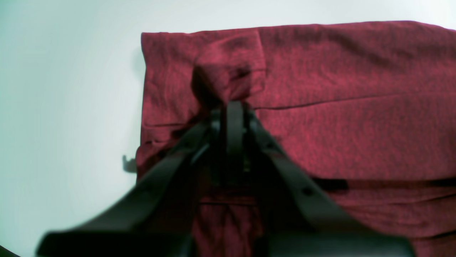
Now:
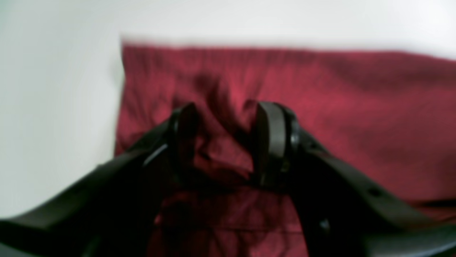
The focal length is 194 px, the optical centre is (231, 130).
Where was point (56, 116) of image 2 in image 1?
[94, 107]
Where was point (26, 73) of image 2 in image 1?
[68, 72]
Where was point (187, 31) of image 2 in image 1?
[202, 26]
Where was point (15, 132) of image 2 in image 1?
[61, 122]
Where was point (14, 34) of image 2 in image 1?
[56, 39]
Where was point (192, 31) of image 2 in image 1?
[207, 26]
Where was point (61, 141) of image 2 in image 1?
[99, 128]
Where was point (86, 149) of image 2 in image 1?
[120, 134]
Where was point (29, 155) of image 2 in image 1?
[73, 141]
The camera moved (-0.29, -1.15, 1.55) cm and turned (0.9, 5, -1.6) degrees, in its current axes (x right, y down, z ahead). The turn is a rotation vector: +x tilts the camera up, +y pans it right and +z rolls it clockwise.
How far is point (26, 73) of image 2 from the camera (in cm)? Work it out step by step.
Same point in image 1: (68, 72)
Lens distortion: too large to triangulate
Estimated depth ≈ 15.9 cm
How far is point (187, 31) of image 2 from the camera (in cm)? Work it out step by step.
Same point in image 1: (202, 26)
Lens distortion: small
Without the rotation = (202, 26) rotated by (-0.9, -5, 1.6) degrees = (188, 27)
Disparity in y = 27 - 31 = -4 px, too small to triangulate
Estimated depth ≈ 15.2 cm
